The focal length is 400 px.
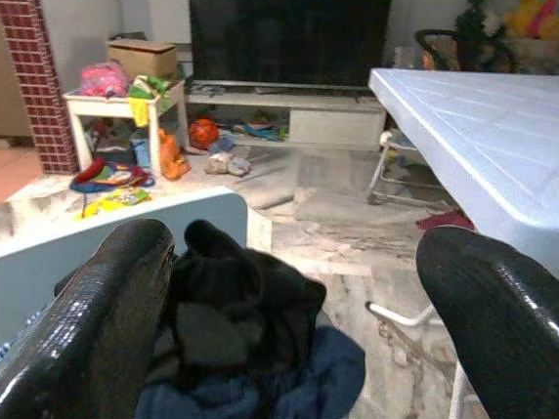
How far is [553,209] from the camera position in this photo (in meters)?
0.326

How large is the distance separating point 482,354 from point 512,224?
0.957 feet

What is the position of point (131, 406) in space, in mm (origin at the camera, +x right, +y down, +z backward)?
(-29, 39, -78)

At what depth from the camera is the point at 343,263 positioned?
57.45 inches

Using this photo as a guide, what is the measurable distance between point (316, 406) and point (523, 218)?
0.228 metres

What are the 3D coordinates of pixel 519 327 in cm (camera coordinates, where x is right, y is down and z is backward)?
(4.0, 2.0, -6.7)

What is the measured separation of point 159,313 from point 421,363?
114.3cm

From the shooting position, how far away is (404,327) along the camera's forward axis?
120.1cm

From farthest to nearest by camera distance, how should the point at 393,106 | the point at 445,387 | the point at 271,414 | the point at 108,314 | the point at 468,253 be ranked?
the point at 445,387 > the point at 393,106 > the point at 271,414 > the point at 468,253 > the point at 108,314

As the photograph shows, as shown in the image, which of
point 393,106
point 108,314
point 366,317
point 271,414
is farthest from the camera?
point 366,317

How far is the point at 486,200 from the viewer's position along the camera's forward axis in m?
0.369

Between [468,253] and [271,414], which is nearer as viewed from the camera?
[468,253]

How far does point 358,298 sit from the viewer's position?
4.272 feet

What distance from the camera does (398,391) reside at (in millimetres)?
1007

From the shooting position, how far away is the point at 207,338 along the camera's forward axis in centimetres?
32.8

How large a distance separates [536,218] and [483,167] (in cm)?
10.2

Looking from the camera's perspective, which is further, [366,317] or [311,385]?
[366,317]

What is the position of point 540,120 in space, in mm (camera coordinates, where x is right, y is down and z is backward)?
(379, -129, -584)

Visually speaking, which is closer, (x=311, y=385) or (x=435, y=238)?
(x=435, y=238)

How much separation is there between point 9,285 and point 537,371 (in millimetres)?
502

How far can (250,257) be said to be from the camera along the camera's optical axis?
40.8 cm

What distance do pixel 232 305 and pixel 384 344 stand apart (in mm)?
897

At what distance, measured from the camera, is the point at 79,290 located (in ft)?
0.213
